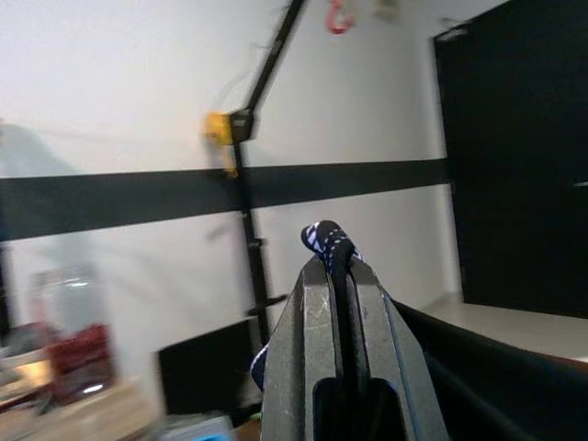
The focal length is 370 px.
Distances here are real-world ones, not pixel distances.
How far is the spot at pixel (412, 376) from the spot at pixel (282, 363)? Approx. 0.024 m
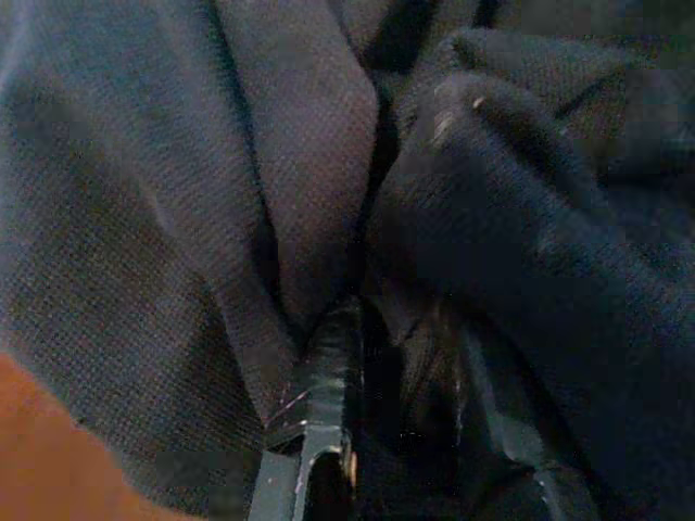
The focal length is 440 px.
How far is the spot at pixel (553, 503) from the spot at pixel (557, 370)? Approx. 0.020 m
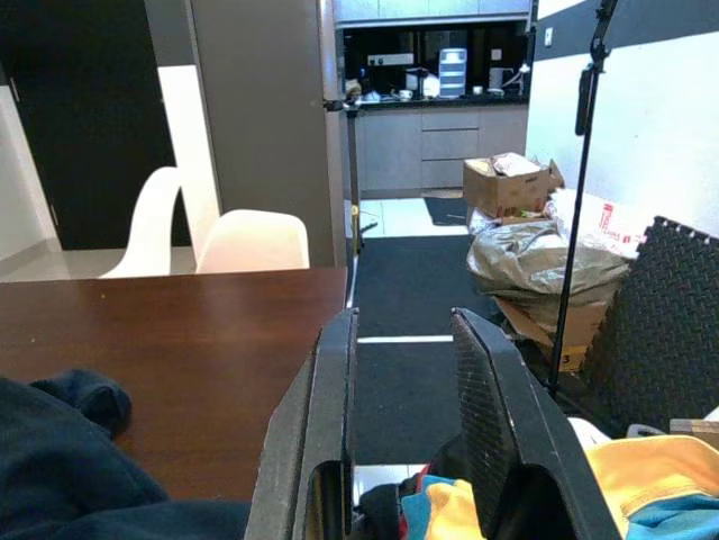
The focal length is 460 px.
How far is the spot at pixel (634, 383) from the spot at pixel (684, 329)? Approx. 0.178 m
